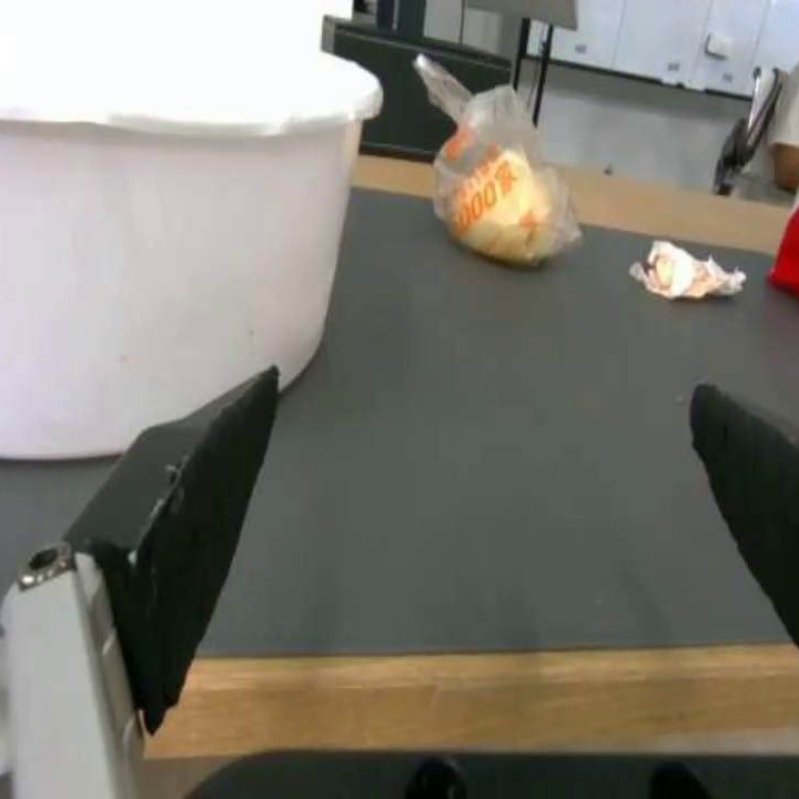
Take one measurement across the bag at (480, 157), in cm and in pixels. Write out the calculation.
Actual span: about 7.8 cm
Opposite edges: (435, 181), (535, 130)
Span in pixels = sqrt((535 - 435)^2 + (181 - 130)^2) = 112 px
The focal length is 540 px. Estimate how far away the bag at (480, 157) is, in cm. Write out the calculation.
Depth = focal length * actual span / span in pixels = 540 * 7.8 / 112 = 37.6 cm
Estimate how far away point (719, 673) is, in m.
0.17
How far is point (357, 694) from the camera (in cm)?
14.7
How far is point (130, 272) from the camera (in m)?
0.15
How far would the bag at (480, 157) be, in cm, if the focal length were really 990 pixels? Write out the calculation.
Depth = focal length * actual span / span in pixels = 990 * 7.8 / 112 = 68.9 cm
